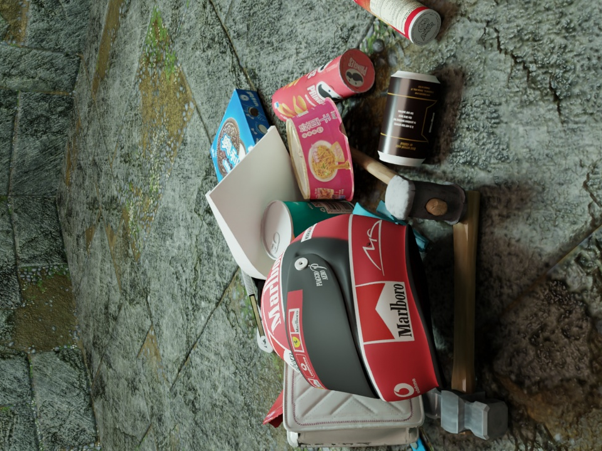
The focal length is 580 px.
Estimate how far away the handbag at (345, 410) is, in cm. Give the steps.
Edges: (282, 404), (419, 436)
Actual size parallel to the image plane ≈ 20.6 cm
Size in pixels = sqrt((419 - 282)^2 + (436 - 404)^2) = 141 px
Distance from the camera = focal length * actual size / size in pixels = 580 * 20.6 / 141 = 84.7 cm
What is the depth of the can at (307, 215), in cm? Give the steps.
Edges: (268, 255), (352, 204)
Actual size parallel to the image plane ≈ 17.0 cm
Size in pixels = sqrt((352 - 268)^2 + (255 - 204)^2) = 98 px
Distance from the camera = focal length * actual size / size in pixels = 580 * 17.0 / 98 = 100.6 cm
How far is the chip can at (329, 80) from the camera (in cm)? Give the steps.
Edges: (276, 116), (372, 62)
Actual size parallel to the image plane ≈ 19.6 cm
Size in pixels = sqrt((372 - 276)^2 + (116 - 62)^2) = 110 px
Distance from the camera = focal length * actual size / size in pixels = 580 * 19.6 / 110 = 103.3 cm
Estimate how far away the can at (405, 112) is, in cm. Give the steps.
Edges: (417, 73), (402, 165)
Actual size parallel to the image plane ≈ 13.7 cm
Size in pixels = sqrt((417 - 402)^2 + (165 - 73)^2) = 93 px
Distance from the camera = focal length * actual size / size in pixels = 580 * 13.7 / 93 = 85.4 cm
